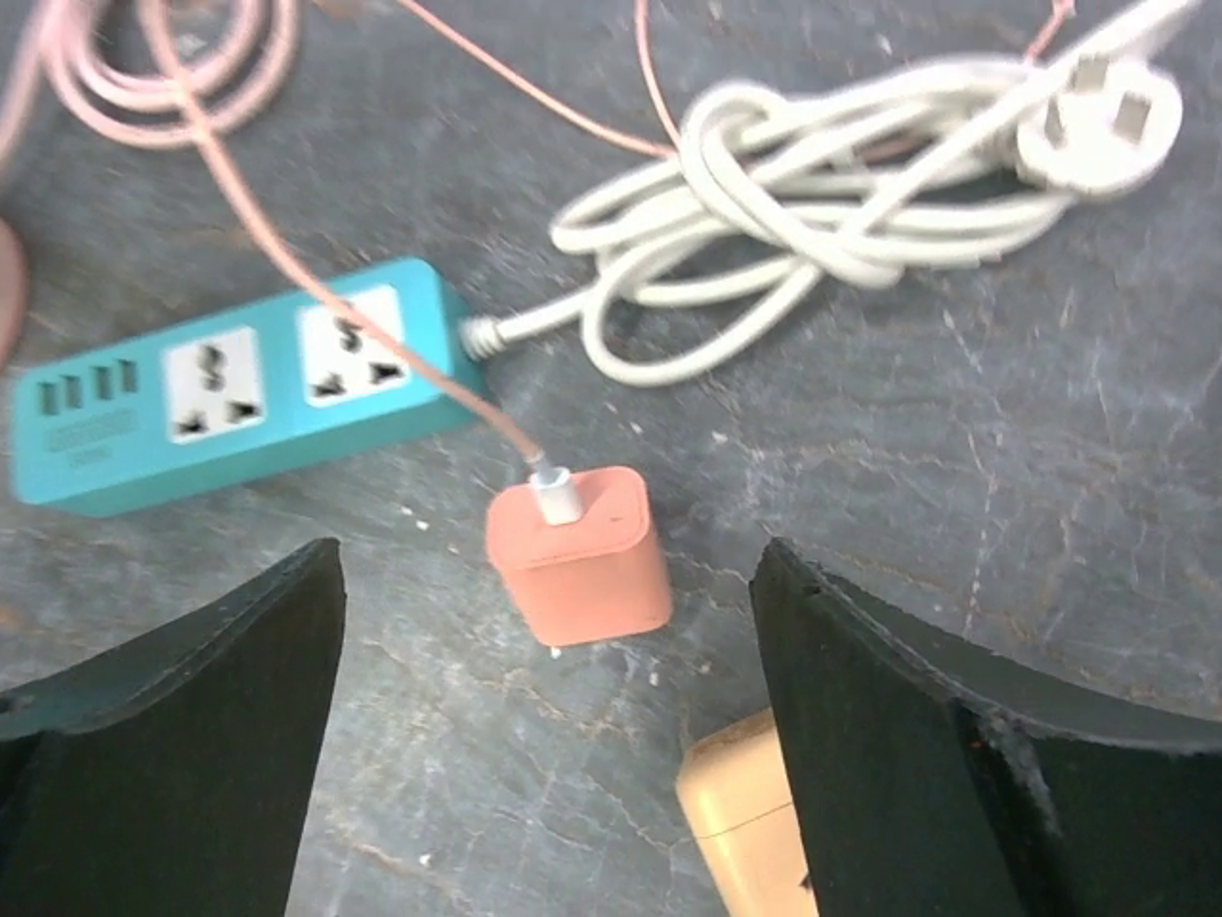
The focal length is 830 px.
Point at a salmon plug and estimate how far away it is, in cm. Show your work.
Position in the image: (577, 554)
Opposite edges: (499, 574), (657, 543)
Span in the image = sqrt((657 - 499)^2 + (574 - 543)^2) = 161 px
Actual span ≈ 4.2 cm
Distance from the camera = focal length * actual span / span in the image = 830 * 4.2 / 161 = 21.7 cm
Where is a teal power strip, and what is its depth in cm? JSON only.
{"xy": [239, 383], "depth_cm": 26.6}
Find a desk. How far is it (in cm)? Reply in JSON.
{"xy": [995, 480], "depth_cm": 24.1}
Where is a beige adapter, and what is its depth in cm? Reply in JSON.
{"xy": [734, 824], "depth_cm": 18.5}
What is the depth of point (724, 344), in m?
0.250
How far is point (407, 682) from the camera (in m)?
0.266
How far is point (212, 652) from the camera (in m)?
0.093
